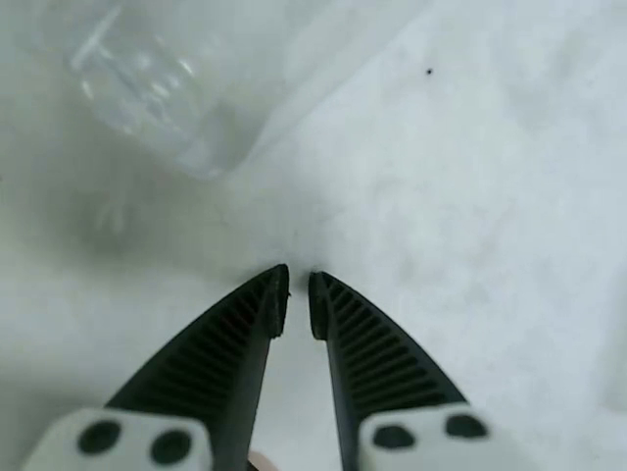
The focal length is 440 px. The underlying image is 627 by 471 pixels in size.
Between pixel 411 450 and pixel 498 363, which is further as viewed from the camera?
pixel 498 363

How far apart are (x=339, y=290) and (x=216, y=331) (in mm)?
36

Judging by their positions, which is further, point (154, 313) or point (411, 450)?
point (154, 313)

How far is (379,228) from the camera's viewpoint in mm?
131

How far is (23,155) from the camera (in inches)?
4.85

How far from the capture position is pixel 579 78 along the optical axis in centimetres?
11.0

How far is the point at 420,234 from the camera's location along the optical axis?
13.1 centimetres

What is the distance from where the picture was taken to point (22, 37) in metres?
0.109

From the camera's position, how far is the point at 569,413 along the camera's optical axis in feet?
0.529

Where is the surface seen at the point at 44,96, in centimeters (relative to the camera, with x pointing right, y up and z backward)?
(-7.3, 3.6, -11.6)

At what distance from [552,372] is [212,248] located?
0.400 ft

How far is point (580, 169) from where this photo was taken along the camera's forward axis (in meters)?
0.121

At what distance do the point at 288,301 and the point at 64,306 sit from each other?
0.241 ft

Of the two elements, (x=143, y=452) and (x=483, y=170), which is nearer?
(x=143, y=452)

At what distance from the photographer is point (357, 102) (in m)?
0.115

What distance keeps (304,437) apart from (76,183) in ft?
0.389

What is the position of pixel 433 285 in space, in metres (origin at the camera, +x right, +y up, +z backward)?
(0.035, -0.015, -0.139)
